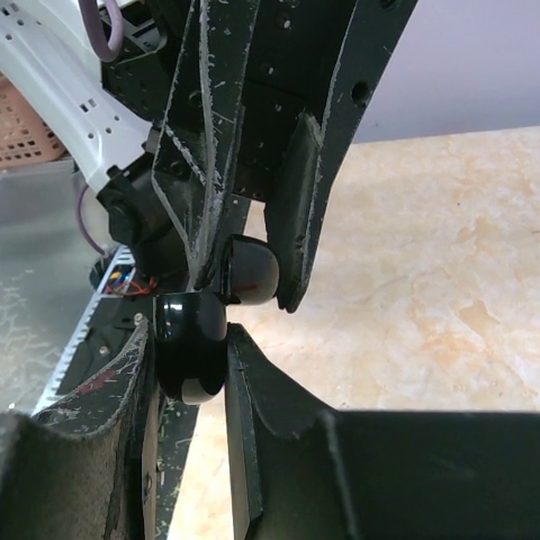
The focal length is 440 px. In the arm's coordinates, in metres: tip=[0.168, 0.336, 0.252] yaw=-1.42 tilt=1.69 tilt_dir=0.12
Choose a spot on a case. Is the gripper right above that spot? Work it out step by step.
Case: at (189, 343)
Spot straight below the gripper: (200, 333)
Gap right in the picture ≈ 0.003 m
Gap up in the picture ≈ -0.026 m
Picture right, in the arm's axes = (cos(yaw), sin(yaw)) = (cos(-1.42), sin(-1.42)) = (0.150, -0.989)
Picture up, in the arm's axes = (-sin(yaw), cos(yaw)) = (0.989, 0.150)
Move = gap right * picture right + gap up * picture up = 0.003 * (0.150, -0.989) + (-0.026) * (0.989, 0.150) = (-0.025, -0.007) m
Target = tip + move = (0.168, 0.336) + (-0.025, -0.007) = (0.143, 0.329) m
Length of the move = sqrt((-0.025)^2 + (-0.007)^2) = 0.026 m
Lined up (within 0.02 m)? 0.026 >= 0.02, so no
